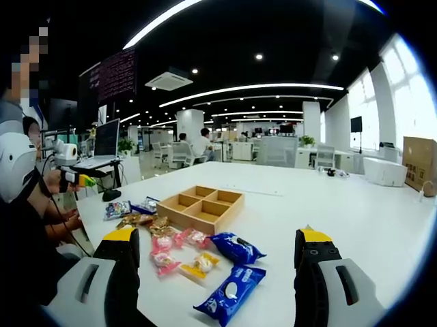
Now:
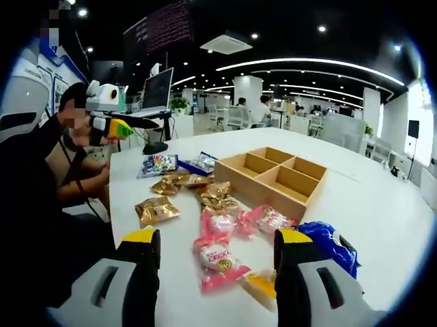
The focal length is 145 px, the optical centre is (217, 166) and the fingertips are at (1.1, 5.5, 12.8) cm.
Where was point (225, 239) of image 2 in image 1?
[166, 249]
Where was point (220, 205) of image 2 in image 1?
[162, 232]
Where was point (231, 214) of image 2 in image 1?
[169, 236]
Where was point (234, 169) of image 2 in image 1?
[169, 208]
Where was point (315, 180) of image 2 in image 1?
[228, 205]
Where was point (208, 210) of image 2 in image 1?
[155, 235]
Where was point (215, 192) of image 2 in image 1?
[158, 224]
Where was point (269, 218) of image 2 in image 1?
[192, 235]
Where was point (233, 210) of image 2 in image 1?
[170, 233]
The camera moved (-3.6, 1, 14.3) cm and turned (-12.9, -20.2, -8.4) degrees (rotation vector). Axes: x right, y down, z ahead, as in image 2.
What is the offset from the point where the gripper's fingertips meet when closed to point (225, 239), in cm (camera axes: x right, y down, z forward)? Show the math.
Match in image 1: (166, 249)
Lens distortion: too large to triangulate
Estimated depth ≈ 16.1 cm
Right of the camera ≈ 1.0 cm
Down from the camera ≈ 9.0 cm
From the fingertips = (right, down, depth) - fingertips = (1.0, 9.0, 16.1) - (1.1, 5.5, 12.8) = (-0.1, 3.5, 3.3) cm
Between the fingers? no
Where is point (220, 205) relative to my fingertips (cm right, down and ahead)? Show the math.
Match in image 1: (162, 232)
Lens distortion: too large to triangulate
Estimated depth ≈ 22.9 cm
Right of the camera ≈ 0.6 cm
Down from the camera ≈ 6.4 cm
From the fingertips = (right, down, depth) - fingertips = (0.6, 6.4, 22.9) - (1.1, 5.5, 12.8) = (-0.5, 0.9, 10.1) cm
Between the fingers? no
